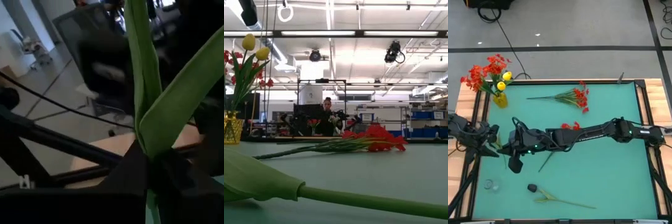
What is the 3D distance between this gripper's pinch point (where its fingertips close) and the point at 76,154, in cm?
25.3

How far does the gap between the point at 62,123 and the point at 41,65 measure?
3.274 metres

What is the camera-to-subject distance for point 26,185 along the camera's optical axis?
0.388 meters

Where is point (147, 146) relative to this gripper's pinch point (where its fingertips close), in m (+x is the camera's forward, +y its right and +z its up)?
(-0.023, -0.006, 0.005)

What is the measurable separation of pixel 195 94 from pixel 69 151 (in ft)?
0.955

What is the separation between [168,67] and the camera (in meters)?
0.148

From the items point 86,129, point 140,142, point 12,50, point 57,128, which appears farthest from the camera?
point 12,50

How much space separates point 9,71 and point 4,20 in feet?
3.825

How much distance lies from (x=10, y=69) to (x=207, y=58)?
5.750 meters

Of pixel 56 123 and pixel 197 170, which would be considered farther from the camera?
pixel 56 123

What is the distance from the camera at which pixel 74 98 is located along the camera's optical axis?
3058 mm

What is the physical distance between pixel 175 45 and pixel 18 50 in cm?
570.3

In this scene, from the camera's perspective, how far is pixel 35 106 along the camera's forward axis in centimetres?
342.7

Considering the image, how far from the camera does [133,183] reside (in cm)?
6.2

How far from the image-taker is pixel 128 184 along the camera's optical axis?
0.061m

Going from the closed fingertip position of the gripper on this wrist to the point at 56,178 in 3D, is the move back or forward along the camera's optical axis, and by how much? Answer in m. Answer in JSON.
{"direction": "forward", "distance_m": 0.353}

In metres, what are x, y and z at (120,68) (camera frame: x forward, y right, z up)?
(0.154, 0.007, 0.033)

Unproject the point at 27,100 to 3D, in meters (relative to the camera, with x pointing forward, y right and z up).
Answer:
(3.804, -1.522, 0.207)

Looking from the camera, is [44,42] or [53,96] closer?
[53,96]

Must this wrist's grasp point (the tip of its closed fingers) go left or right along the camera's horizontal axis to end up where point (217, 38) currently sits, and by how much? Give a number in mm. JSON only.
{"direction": "right", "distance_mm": 20}

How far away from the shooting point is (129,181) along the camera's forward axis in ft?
0.205

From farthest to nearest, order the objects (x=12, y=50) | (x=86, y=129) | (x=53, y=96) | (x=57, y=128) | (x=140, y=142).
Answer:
(x=12, y=50) → (x=53, y=96) → (x=57, y=128) → (x=86, y=129) → (x=140, y=142)

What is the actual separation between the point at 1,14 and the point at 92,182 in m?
5.523

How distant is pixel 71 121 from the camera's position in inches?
100.92

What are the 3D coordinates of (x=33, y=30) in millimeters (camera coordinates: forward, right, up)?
(5217, -1944, 2020)

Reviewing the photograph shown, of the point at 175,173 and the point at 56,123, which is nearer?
the point at 175,173

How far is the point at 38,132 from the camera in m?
0.334
